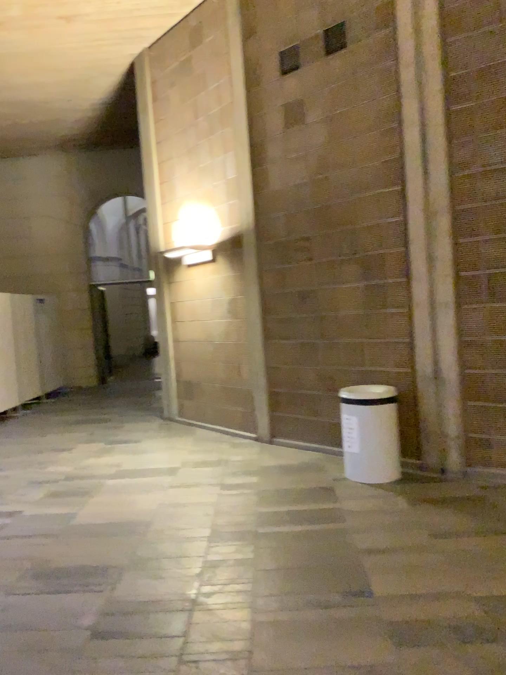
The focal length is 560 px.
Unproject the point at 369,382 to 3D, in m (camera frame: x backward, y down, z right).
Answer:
(-4.93, 0.46, 1.03)

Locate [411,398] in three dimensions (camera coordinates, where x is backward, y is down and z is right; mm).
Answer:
(-4730, 572, 1339)

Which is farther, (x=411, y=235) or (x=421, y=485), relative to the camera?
(x=411, y=235)

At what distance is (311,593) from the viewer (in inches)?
111

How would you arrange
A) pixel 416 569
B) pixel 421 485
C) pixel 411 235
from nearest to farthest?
pixel 416 569 < pixel 421 485 < pixel 411 235

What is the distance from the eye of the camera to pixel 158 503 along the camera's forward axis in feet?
13.9

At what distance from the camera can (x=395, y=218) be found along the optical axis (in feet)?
15.4

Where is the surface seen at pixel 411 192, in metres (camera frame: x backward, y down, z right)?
(-4.54, -1.11, 1.29)

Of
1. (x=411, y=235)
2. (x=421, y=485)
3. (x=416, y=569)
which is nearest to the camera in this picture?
(x=416, y=569)

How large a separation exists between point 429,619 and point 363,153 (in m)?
3.65

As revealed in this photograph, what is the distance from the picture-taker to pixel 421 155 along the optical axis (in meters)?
4.46

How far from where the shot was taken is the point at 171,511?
4066 mm

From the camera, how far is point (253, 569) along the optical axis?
3100 millimetres

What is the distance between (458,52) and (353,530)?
11.6 ft

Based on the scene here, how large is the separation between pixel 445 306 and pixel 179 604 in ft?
9.58

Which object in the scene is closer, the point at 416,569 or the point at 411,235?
the point at 416,569

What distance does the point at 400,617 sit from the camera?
8.37 feet

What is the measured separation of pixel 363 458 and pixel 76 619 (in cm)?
251

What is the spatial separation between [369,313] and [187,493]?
2.15 m

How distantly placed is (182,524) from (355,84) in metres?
3.85

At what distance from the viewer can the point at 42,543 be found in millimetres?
3629

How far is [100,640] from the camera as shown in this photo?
2533mm
